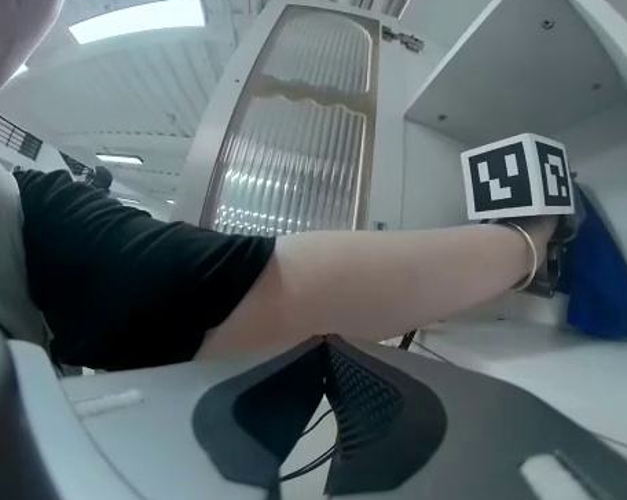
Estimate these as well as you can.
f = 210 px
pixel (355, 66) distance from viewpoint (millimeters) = 284
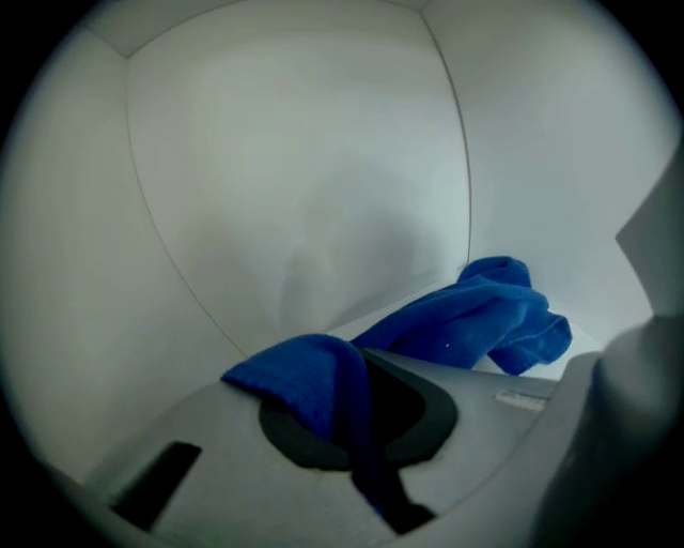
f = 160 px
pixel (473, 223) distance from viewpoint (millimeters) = 150
